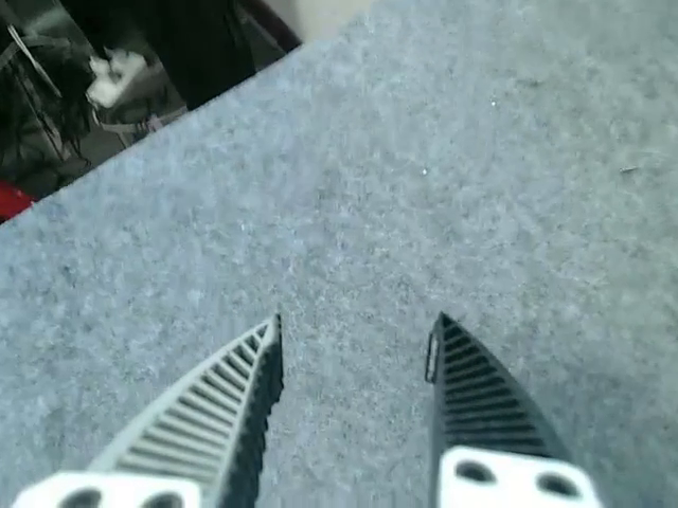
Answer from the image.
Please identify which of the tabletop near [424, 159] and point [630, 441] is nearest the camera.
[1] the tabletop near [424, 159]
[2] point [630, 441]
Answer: [2] point [630, 441]
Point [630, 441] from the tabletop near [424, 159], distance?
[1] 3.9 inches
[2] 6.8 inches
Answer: [2] 6.8 inches
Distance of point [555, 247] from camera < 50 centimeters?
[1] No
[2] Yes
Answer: [2] Yes
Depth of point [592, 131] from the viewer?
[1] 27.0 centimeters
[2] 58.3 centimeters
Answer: [1] 27.0 centimeters
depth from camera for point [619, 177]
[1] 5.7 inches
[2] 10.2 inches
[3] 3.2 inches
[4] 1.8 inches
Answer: [2] 10.2 inches
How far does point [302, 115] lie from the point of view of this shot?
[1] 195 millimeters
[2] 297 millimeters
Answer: [2] 297 millimeters
